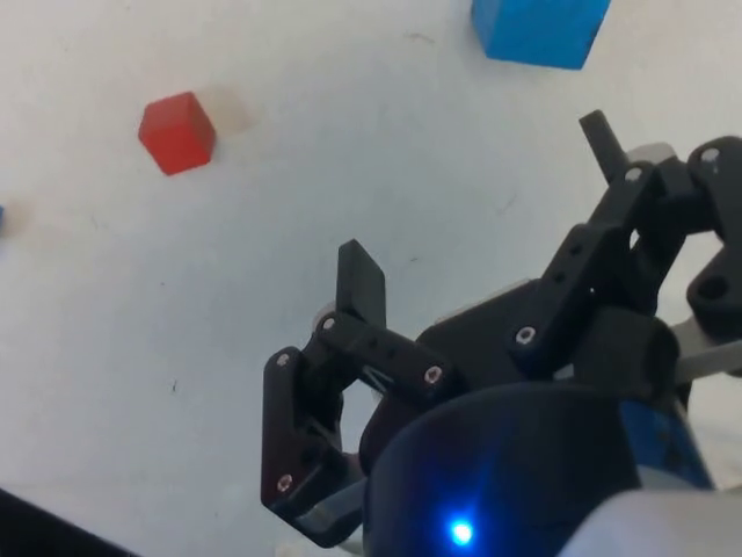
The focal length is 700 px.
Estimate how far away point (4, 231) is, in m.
0.45
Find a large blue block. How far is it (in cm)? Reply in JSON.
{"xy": [539, 28], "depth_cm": 31.8}
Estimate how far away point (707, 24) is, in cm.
38.0
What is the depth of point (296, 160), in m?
0.42
